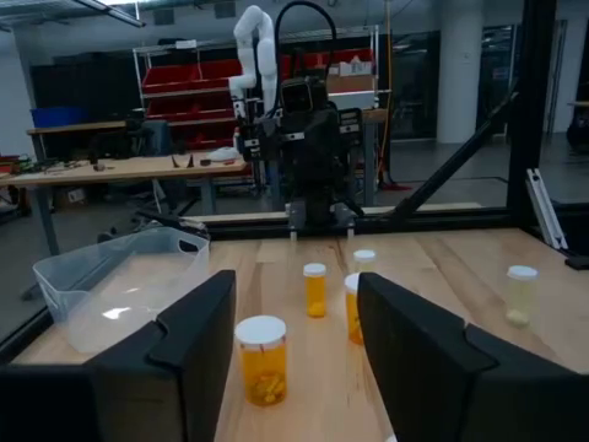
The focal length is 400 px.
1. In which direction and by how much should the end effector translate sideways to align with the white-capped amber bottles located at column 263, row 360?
Left 1.5 cm
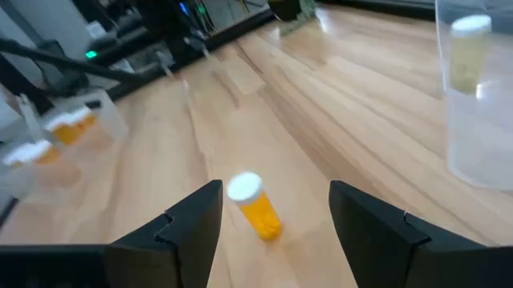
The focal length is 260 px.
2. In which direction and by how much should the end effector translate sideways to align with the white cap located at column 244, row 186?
Left 1.9 cm
